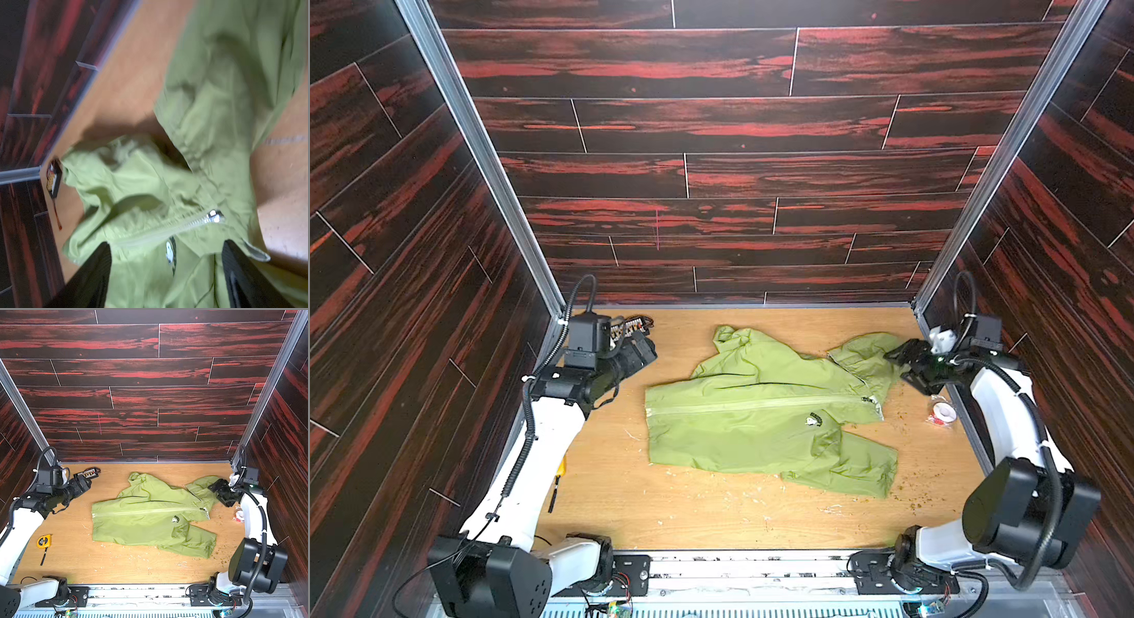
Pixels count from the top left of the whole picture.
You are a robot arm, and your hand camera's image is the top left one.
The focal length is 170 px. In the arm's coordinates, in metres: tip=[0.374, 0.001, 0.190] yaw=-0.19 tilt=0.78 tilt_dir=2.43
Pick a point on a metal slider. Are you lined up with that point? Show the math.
Metal slider: at (214, 215)
Where the gripper would land, going straight down: (227, 197)
Error right in the picture ≈ -0.018 m
Error up in the picture ≈ -0.027 m
Picture right, in the arm's axes = (cos(yaw), sin(yaw)) = (cos(-0.19), sin(-0.19)) = (0.982, -0.189)
Picture up, in the arm's axes = (-sin(yaw), cos(yaw)) = (0.189, 0.982)
Move = error right × picture right + error up × picture up = -0.018 × (0.982, -0.189) + (-0.027) × (0.189, 0.982) = (-0.023, -0.023) m
New position = tip + move = (0.374, 0.001) + (-0.023, -0.023) = (0.351, -0.022) m
Length of the move = √((-0.023)² + (-0.023)²) = 0.033 m
Lined up (within 0.02 m)? 0.033 ≥ 0.02, so no
